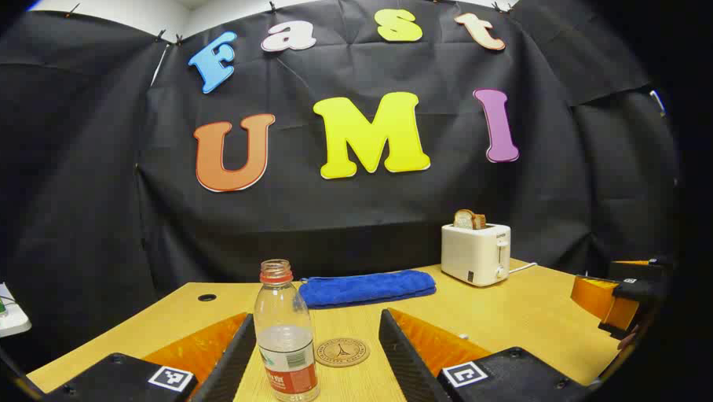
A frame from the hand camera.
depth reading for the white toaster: 55.0 centimeters.
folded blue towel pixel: <367, 287>
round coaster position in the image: <341, 352>
